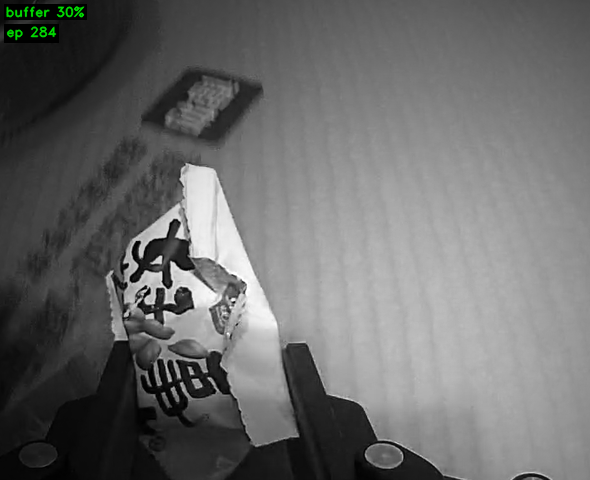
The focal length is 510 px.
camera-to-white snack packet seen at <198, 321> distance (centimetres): 10.6
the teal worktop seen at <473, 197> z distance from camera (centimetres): 15.9
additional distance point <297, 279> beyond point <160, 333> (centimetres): 4.1
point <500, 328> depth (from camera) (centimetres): 13.3
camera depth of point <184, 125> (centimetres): 18.8
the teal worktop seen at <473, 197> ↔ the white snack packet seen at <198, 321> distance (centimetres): 9.9
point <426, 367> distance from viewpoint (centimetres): 12.8
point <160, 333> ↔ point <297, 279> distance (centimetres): 5.1
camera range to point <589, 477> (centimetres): 10.5
